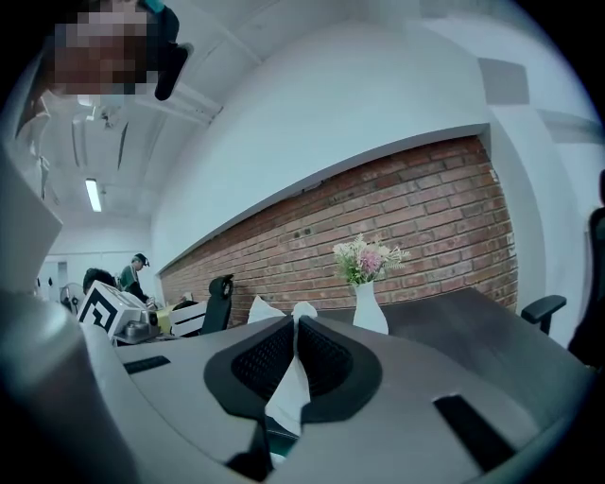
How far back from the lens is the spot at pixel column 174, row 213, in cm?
158.8 cm

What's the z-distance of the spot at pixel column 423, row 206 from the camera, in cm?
50.1 cm

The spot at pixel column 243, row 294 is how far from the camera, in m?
1.063 m

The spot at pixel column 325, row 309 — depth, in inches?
28.9 in

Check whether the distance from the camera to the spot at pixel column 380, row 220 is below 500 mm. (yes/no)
No

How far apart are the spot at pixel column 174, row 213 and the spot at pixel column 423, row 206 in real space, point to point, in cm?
254.6 cm

